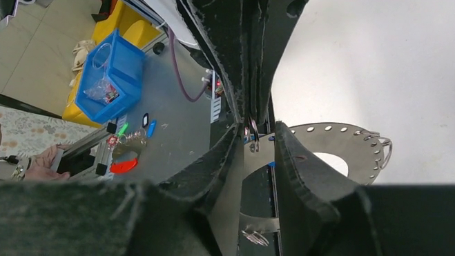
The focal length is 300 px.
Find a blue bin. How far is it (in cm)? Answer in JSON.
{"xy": [113, 64], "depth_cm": 81.7}
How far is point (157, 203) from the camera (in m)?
0.037
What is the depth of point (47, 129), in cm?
227.5
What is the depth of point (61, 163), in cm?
93.4
